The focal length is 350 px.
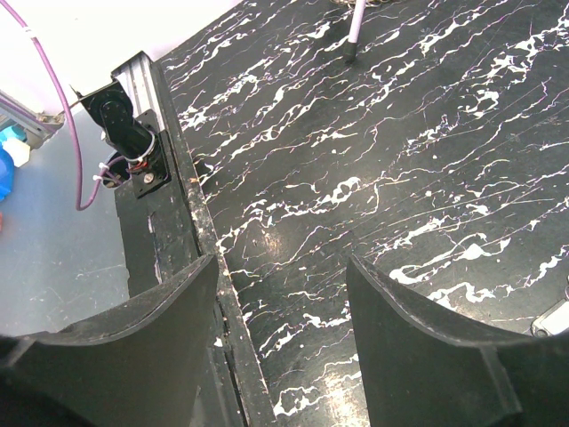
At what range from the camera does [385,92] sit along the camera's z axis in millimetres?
475

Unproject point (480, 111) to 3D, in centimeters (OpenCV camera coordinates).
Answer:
(23.1, -12.5, 40.8)

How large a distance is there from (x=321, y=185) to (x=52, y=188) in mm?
582

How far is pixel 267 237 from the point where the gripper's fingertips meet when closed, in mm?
300

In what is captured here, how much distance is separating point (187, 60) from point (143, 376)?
29.32 inches

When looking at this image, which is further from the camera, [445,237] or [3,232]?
[3,232]

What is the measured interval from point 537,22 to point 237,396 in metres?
0.575

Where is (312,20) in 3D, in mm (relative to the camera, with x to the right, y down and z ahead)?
(48, -345, 606)

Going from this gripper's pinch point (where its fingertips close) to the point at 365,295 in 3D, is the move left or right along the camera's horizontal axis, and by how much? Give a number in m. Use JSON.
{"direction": "right", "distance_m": 0.029}

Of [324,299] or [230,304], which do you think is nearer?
[324,299]

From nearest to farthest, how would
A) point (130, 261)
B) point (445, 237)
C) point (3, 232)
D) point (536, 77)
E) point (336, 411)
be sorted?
point (336, 411), point (445, 237), point (536, 77), point (130, 261), point (3, 232)

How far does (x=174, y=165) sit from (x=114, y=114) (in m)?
0.118

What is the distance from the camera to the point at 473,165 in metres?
0.384

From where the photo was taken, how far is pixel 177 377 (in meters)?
0.095

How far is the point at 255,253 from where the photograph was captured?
44.5 cm

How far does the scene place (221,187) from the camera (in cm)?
51.7

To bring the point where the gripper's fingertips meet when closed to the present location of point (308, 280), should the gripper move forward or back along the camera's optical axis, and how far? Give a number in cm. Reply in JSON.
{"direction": "forward", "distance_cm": 25.2}

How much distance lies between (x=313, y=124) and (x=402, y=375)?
452 millimetres

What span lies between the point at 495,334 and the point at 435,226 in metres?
0.325

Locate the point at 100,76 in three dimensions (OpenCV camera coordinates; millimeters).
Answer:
(-264, -200, 493)

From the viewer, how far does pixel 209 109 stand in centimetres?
60.9

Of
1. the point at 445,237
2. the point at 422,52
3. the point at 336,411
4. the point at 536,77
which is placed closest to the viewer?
the point at 336,411

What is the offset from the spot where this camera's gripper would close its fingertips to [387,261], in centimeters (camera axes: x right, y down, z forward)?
(11.2, 2.8, 22.6)

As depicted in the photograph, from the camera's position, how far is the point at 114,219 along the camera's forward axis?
58.2cm

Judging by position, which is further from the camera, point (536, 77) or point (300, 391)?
point (536, 77)

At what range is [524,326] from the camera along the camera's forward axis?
0.303m

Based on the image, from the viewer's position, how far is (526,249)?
0.328 m
